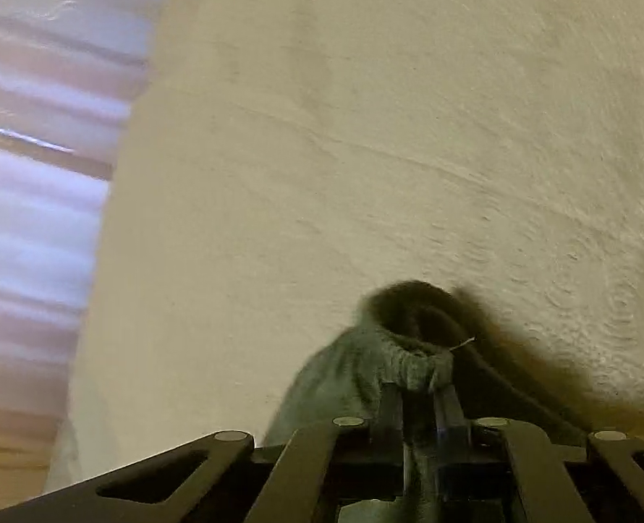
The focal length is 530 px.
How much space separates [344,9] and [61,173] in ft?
5.027

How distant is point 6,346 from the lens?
68.33 inches

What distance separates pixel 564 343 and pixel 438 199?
103 mm

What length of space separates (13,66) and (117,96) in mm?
381

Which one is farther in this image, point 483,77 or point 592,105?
point 483,77

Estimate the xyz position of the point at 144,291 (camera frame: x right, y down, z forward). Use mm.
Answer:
(-233, 38, 690)

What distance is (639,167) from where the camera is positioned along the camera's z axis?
0.170 meters

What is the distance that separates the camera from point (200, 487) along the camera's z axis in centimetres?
7.5

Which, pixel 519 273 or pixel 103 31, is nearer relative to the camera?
pixel 519 273

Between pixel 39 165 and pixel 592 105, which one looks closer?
pixel 592 105

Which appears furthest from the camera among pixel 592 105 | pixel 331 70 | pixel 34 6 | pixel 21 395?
pixel 21 395

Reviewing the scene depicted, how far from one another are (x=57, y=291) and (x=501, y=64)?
184.7 centimetres

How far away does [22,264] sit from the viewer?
1.679 metres

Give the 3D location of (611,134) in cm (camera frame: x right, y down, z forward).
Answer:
(10.8, -4.9, 18.3)

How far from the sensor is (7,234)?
1625mm

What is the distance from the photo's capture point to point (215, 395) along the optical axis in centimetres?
44.5

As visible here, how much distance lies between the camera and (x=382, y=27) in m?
0.346

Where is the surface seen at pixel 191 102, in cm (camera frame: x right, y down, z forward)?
(-17.6, -20.6, 68.7)

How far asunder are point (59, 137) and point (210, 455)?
1.796 meters

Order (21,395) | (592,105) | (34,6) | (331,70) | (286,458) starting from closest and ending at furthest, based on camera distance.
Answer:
1. (286,458)
2. (592,105)
3. (331,70)
4. (34,6)
5. (21,395)

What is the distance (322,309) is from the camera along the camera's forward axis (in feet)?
1.083

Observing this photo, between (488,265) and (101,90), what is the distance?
1.699 m

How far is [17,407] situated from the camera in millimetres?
1834
